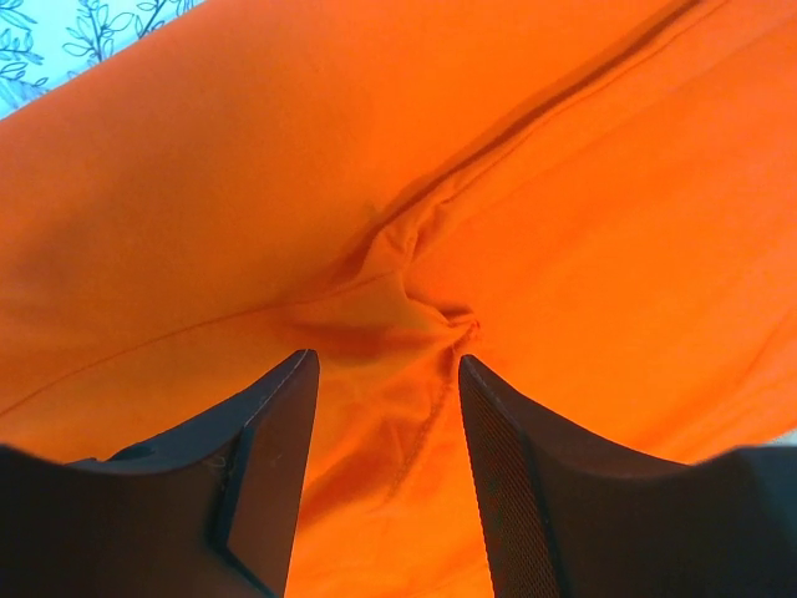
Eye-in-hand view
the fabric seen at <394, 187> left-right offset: 3 mm to the right
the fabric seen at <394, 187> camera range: 162 mm
